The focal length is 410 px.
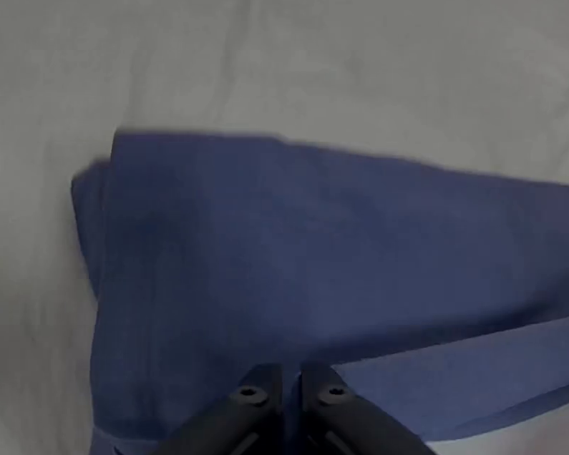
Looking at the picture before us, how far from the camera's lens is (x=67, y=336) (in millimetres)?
136

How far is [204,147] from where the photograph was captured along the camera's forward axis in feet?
0.588

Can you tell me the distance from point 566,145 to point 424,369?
294 mm

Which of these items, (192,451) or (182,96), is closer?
(192,451)

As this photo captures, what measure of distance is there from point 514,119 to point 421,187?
0.158m

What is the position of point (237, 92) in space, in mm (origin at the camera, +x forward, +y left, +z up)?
(215, 26, 74)

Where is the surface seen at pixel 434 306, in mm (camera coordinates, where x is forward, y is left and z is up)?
(181, -69, -38)

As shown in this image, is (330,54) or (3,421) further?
(330,54)

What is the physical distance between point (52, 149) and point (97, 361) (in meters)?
0.098

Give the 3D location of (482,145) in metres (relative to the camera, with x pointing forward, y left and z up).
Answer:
(0.265, -0.142, 0.056)

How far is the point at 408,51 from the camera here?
29.1 cm

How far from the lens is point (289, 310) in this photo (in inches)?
6.22

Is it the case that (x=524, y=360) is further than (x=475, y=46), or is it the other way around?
(x=475, y=46)

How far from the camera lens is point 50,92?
0.179 metres

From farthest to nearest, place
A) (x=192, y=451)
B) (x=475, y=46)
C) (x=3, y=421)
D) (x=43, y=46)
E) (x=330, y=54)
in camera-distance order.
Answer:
(x=475, y=46) → (x=330, y=54) → (x=43, y=46) → (x=3, y=421) → (x=192, y=451)

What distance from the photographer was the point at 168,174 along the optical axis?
0.169m

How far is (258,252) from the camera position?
164 millimetres

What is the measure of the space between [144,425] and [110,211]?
8.4cm

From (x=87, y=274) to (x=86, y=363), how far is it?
3.5cm

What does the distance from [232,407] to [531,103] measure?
0.372 meters

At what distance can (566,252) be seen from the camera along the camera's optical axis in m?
0.223

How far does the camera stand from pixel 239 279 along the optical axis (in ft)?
0.514

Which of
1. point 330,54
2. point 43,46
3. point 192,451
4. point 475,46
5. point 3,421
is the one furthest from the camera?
point 475,46
